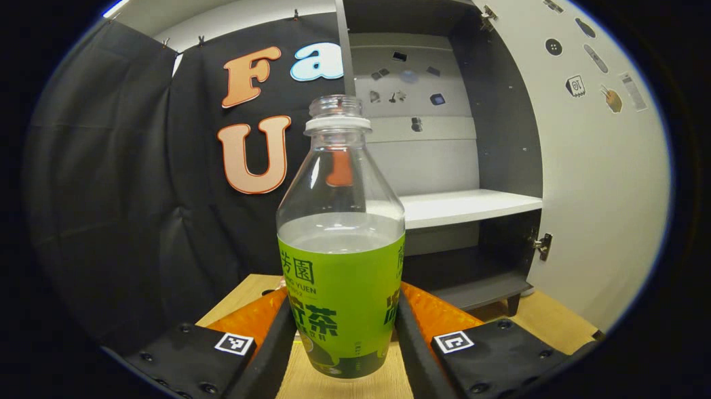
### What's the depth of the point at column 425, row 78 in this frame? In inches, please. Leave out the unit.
21.6

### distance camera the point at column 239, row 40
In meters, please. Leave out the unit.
0.651

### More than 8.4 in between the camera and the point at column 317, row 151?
No

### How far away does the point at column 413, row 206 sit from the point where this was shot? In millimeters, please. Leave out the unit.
411

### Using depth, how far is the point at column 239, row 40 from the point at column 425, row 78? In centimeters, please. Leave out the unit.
89.1

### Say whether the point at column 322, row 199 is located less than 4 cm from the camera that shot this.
No

